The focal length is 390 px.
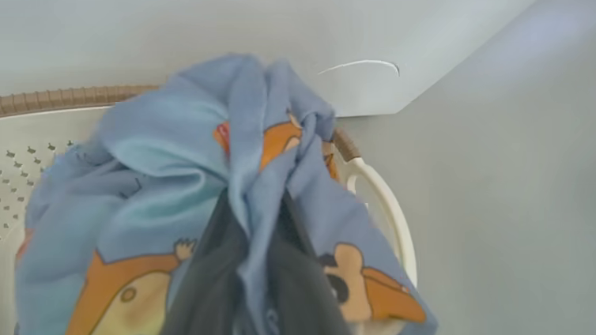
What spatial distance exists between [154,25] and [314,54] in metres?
0.110

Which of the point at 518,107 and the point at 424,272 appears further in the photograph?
the point at 518,107

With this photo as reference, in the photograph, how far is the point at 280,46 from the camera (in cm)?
24.1

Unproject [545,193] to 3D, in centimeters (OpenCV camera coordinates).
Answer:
(31.2, 3.2, 51.9)

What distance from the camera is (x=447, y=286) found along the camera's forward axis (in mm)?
416

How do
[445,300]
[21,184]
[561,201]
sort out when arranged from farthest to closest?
1. [561,201]
2. [445,300]
3. [21,184]

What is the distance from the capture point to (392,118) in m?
0.471

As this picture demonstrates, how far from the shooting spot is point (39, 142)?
0.220 meters

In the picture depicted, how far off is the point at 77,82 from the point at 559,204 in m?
0.559

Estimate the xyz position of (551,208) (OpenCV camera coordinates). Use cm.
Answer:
(31.3, 5.1, 51.2)

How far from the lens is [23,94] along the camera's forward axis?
0.684ft

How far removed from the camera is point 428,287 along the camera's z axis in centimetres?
40.8

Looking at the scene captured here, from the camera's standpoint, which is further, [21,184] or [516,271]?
[516,271]

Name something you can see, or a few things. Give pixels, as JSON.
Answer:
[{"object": "light blue cartoon-print clothes", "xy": [133, 166]}]

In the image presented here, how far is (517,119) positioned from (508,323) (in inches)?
10.74

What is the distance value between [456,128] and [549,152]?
0.506 ft

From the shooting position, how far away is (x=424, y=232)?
1.411 feet

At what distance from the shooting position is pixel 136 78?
229 millimetres
